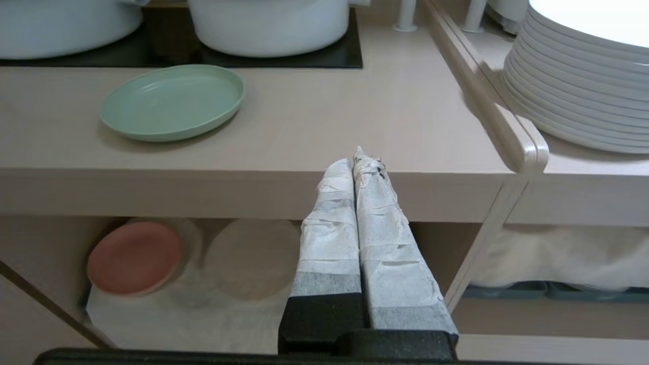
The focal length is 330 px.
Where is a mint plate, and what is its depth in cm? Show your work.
Pixel: (172, 102)
Opposite edges: (99, 118), (244, 90)
Span in the image = sqrt((244 - 99)**2 + (118 - 90)**2) = 148 px
Actual span ~ 19.1 cm
Distance = focal length * actual span / span in the image = 330 * 19.1 / 148 = 42.6 cm
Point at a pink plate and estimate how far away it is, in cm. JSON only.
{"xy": [133, 258], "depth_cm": 76.3}
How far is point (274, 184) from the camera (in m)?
0.381
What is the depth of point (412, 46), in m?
0.628
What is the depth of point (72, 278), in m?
0.695
